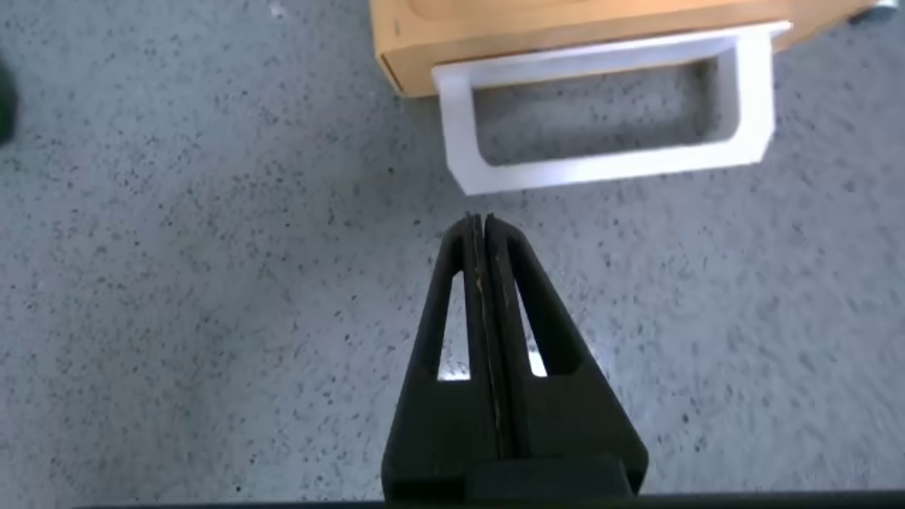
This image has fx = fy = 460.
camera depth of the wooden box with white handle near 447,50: 17.8 centimetres
